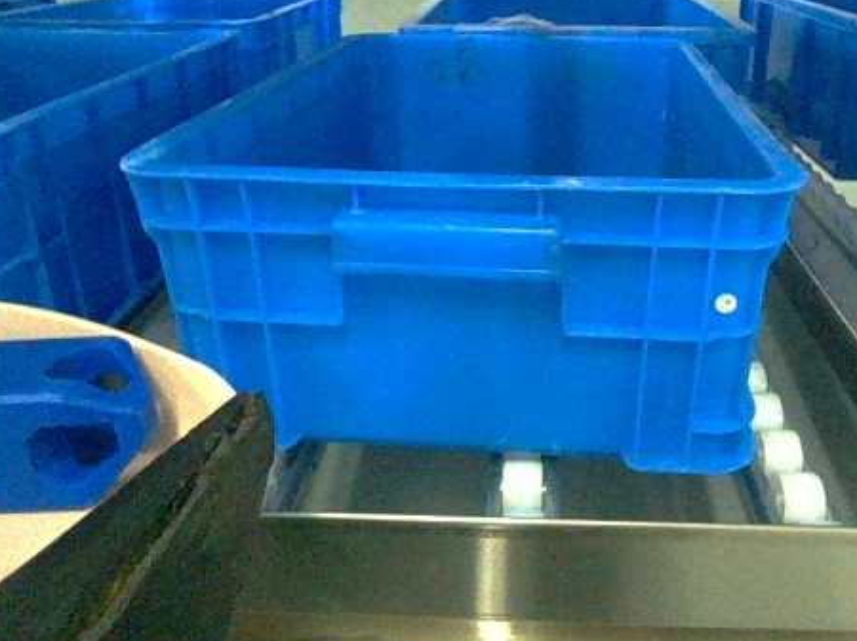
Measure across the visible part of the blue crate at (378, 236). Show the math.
Actual size ~ 29.0 cm
Edges: (145, 221), (770, 262)
Apparent size = sqrt((770 - 145)**2 + (262 - 221)**2) = 626 px
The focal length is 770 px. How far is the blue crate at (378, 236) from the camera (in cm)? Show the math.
Distance = focal length * actual size / apparent size = 770 * 29.0 / 626 = 35.7 cm
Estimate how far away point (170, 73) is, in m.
0.619
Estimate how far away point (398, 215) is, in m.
0.337
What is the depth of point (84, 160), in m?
0.494
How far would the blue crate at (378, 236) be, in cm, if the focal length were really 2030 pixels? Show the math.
Distance = focal length * actual size / apparent size = 2030 * 29.0 / 626 = 94.0 cm
